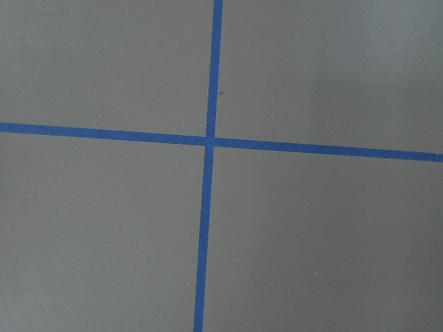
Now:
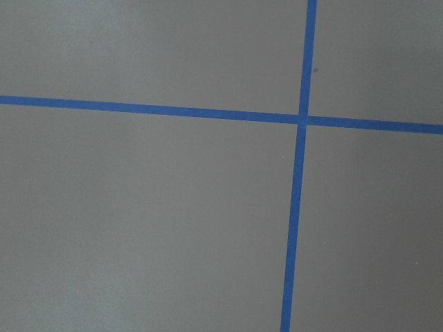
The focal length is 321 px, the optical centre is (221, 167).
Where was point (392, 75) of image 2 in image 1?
[291, 99]
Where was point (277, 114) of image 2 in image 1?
[184, 136]
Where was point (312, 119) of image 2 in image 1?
[219, 141]
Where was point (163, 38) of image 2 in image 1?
[62, 54]
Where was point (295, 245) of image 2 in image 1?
[205, 265]
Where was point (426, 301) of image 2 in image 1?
[324, 307]
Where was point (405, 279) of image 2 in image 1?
[305, 289]
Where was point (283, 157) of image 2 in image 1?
[191, 178]
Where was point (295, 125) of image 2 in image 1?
[203, 147]
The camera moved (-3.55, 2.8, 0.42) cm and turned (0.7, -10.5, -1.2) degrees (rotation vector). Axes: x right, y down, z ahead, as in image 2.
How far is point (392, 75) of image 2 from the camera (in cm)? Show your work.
In image 1: (291, 99)
Lens distortion: small
Without the rotation = (291, 99) rotated by (-0.7, 10.5, 1.2) degrees = (357, 101)
Disparity in x = 357 - 392 = -35 px
Pixels from centre = 357 - 221 = 136 px
Depth = (focal length × move right - pixels from centre × move ahead) / disparity = (321 × (-3.55) - 136 × 0.42) / (-35) = (-1139.55 - 57.12) / (-35) = -1196.67 / (-35) = 34.2 cm
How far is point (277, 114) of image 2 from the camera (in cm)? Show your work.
In image 1: (184, 136)
Lens distortion: small
Without the rotation = (184, 136) rotated by (-0.7, 10.5, 1.2) degrees = (244, 140)
Disparity in x = 244 - 277 = -33 px
Pixels from centre = 244 - 221 = 23 px
Depth = (focal length × move right - pixels from centre × move ahead) / disparity = (321 × (-3.55) - 23 × 0.42) / (-33) = (-1139.55 - 9.66) / (-33) = -1149.21 / (-33) = 34.8 cm
